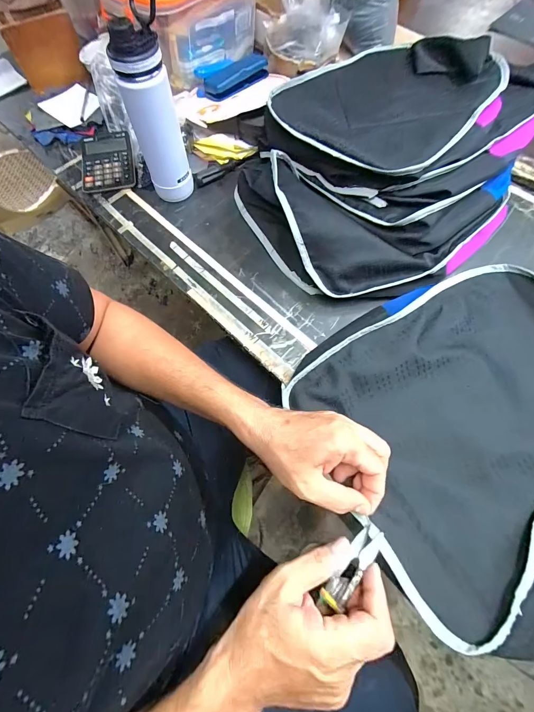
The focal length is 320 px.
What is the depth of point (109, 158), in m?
0.64
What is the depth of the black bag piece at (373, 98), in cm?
56.5
